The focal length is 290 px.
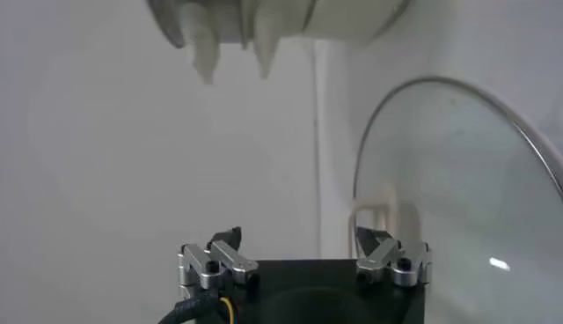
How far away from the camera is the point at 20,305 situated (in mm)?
560

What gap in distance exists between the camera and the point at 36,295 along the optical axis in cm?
56.4

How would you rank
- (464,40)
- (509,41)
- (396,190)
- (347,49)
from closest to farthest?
(509,41), (464,40), (396,190), (347,49)

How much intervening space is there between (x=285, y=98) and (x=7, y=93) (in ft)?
1.708

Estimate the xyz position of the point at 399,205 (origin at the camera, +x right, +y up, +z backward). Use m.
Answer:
(0.116, -0.041, -0.289)

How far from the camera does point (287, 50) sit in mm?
601

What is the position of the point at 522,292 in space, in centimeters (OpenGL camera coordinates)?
(13.6, -7.3, -16.4)

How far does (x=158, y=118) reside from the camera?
0.576 meters

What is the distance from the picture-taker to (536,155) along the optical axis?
0.498ft

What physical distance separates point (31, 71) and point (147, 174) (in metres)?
0.279

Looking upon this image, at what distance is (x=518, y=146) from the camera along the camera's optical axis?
6.36 inches

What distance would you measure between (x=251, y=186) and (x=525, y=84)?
507mm

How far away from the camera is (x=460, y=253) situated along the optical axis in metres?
0.210

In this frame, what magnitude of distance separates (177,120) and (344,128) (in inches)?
13.34

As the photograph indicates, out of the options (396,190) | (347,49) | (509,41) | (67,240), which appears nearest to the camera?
(509,41)

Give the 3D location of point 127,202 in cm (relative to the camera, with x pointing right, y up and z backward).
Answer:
(-31.6, -7.5, -57.8)

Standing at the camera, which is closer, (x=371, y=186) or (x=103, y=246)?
(x=371, y=186)

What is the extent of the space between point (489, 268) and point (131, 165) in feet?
1.935

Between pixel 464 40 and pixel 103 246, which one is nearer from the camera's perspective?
pixel 464 40

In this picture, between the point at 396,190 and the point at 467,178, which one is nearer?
the point at 467,178

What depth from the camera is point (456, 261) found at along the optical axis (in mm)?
213

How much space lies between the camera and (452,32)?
0.203 meters

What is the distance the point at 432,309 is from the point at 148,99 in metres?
0.572
